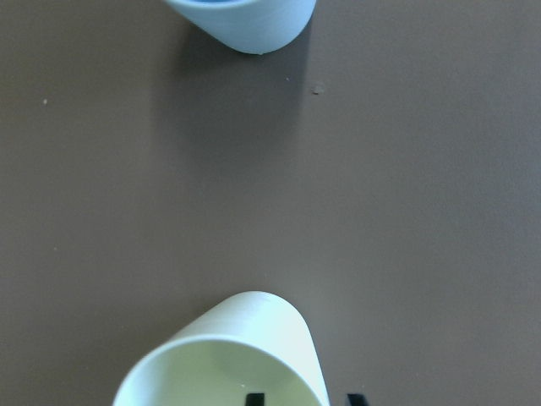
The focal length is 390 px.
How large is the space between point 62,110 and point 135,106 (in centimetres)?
4.2

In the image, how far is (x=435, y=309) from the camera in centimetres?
19.8

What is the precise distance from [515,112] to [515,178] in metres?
0.032

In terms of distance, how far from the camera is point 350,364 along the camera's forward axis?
20.5 centimetres

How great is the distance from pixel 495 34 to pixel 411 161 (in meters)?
0.072

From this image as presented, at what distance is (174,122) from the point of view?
0.207 meters

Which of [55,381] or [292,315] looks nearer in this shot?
[292,315]

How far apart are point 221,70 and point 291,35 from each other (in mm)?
41

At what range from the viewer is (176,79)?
0.205 metres

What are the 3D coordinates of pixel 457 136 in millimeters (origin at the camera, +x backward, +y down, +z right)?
(-192, -32, 91)

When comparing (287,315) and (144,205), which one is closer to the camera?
(287,315)

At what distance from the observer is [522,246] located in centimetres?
19.2

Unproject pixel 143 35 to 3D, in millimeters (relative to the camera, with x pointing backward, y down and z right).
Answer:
(-205, -88, -67)

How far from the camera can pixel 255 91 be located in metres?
0.201

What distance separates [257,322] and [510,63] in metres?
0.169

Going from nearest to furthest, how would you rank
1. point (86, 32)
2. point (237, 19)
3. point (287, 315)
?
1. point (237, 19)
2. point (287, 315)
3. point (86, 32)

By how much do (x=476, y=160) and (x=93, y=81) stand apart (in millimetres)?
202

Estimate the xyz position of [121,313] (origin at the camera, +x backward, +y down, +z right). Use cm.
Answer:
(-21.7, 6.2, -8.4)

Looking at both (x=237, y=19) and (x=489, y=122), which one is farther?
(x=489, y=122)

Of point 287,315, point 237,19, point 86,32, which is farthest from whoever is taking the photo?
point 86,32

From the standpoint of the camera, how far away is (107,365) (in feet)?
0.723

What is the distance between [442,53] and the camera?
0.190 metres

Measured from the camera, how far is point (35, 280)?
0.222m
